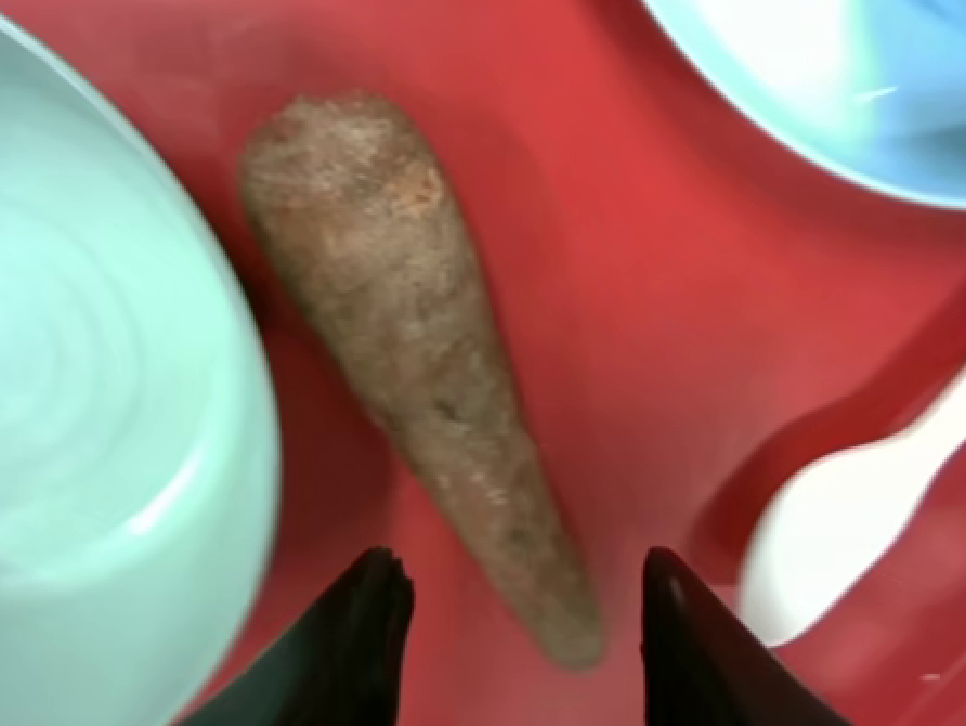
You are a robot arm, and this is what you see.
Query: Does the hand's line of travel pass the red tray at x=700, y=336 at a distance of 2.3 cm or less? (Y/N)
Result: N
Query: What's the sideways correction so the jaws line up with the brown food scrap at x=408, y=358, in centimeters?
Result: 1.8 cm to the left
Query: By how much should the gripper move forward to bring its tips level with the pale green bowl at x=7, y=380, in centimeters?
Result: ~4.1 cm
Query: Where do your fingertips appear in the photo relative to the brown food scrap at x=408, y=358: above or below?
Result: below
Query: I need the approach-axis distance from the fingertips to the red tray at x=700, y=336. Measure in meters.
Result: ~0.067 m
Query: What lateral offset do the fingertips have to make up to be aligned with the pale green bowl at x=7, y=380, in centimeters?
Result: 9.5 cm to the left
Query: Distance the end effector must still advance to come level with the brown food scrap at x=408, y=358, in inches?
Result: ~1.2 in
